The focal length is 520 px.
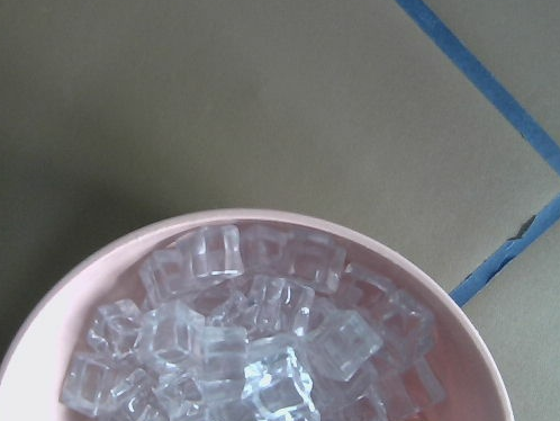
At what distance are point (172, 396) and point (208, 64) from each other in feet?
0.55

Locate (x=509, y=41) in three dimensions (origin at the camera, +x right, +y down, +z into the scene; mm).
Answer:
(121, -89, 276)

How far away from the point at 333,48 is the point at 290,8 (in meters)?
0.03

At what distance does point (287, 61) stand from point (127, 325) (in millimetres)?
157

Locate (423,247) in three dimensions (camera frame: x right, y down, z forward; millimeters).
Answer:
(79, 20, 289)

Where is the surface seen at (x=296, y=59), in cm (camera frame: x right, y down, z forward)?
(0.9, -8.1, 27.6)

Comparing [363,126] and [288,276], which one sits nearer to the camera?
[288,276]

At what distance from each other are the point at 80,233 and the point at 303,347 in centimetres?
14.4

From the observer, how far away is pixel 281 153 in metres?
0.28

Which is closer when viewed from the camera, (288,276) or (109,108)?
(288,276)

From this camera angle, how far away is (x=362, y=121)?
0.28m

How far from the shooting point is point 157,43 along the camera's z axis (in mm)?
275

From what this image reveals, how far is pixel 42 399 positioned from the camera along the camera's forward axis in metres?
0.23

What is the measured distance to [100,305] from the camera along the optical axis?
0.24 m

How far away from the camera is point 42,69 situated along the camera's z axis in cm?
27.6

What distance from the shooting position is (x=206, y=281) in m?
0.23

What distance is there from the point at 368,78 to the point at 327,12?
0.133ft

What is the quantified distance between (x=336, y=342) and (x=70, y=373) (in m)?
0.13

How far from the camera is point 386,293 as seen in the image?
0.23m

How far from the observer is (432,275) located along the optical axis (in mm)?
292
